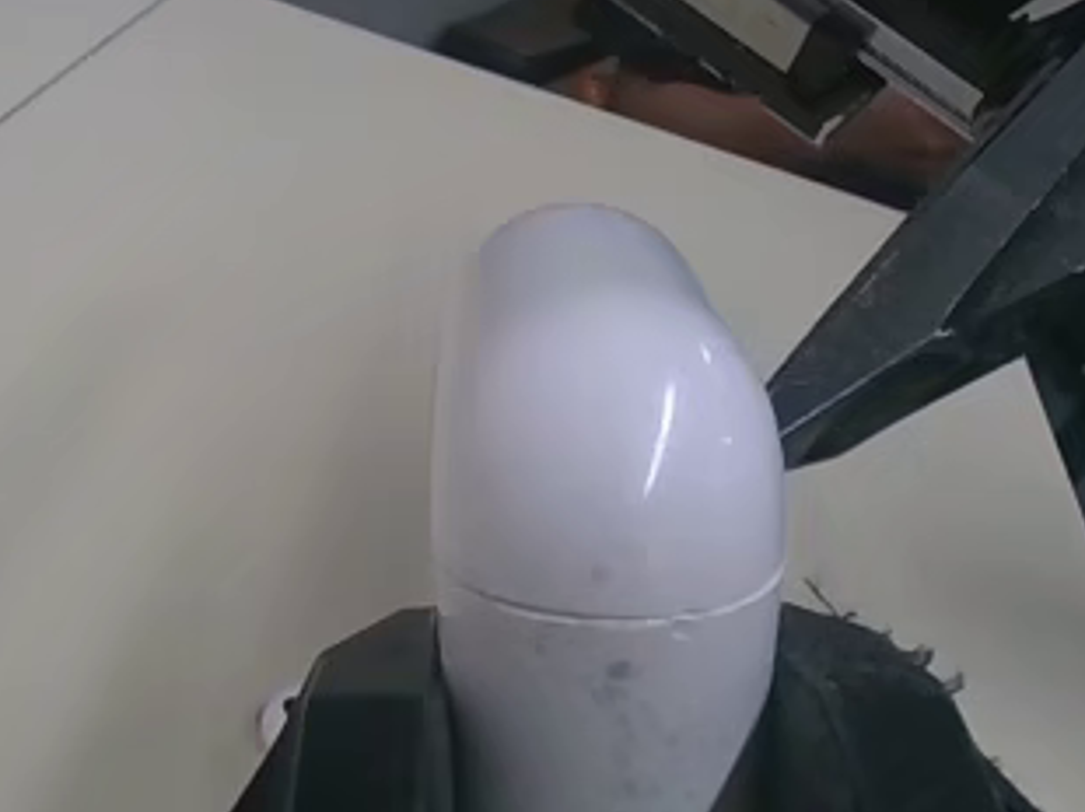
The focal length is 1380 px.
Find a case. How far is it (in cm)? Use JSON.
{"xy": [607, 586], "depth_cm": 7.3}
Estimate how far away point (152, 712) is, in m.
0.268
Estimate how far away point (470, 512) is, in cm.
7.7
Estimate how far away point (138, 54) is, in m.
0.556
